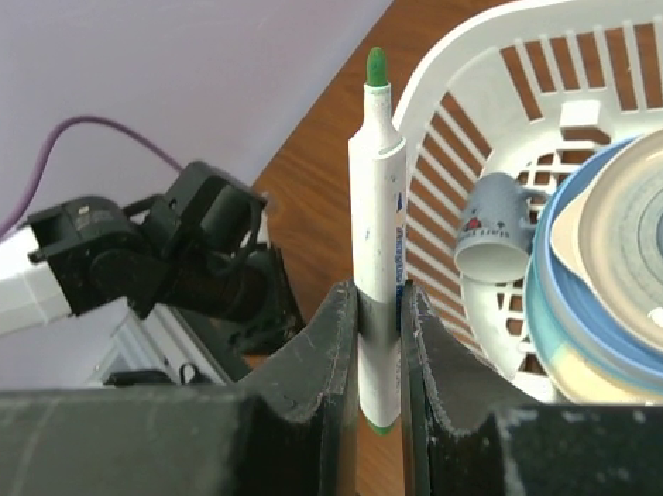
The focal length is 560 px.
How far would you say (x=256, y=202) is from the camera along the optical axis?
0.46 m

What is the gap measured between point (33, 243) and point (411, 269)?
0.27 meters

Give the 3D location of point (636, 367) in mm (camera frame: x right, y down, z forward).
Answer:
(201, 79, 349)

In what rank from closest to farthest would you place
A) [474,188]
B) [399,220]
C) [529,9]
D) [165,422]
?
[165,422]
[399,220]
[529,9]
[474,188]

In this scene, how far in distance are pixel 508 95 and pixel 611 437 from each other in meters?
0.52

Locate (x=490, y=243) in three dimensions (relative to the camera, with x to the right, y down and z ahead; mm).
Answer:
(133, -4, 456)

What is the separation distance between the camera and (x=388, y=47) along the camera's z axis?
760 mm

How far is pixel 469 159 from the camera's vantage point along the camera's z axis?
57.0cm

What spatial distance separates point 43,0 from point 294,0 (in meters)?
0.30

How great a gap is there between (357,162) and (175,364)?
66.5cm

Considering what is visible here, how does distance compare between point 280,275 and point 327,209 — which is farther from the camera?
point 327,209

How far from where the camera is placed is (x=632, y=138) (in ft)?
1.35

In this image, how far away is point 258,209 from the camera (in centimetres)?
46.5

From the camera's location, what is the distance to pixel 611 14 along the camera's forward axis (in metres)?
0.40

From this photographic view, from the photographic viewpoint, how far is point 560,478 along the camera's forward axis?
31 millimetres

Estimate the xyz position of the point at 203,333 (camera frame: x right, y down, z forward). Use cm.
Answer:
(-16.1, 10.8, 73.1)

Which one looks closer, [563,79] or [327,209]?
[563,79]

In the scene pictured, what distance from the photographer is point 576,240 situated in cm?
39.8

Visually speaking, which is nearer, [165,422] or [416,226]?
[165,422]

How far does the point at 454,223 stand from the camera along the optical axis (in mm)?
531

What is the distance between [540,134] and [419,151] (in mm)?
152

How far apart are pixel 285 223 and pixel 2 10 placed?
37.5 centimetres

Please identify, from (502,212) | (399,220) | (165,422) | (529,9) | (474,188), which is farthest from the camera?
(474,188)
